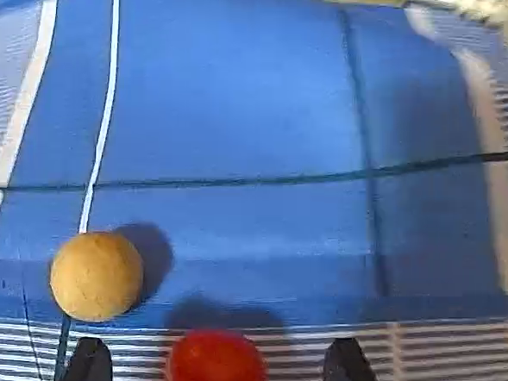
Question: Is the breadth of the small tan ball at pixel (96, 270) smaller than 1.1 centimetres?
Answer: nope

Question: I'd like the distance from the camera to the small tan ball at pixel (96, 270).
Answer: 13.6 centimetres

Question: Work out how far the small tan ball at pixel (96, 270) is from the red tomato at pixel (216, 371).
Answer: 4.2 centimetres

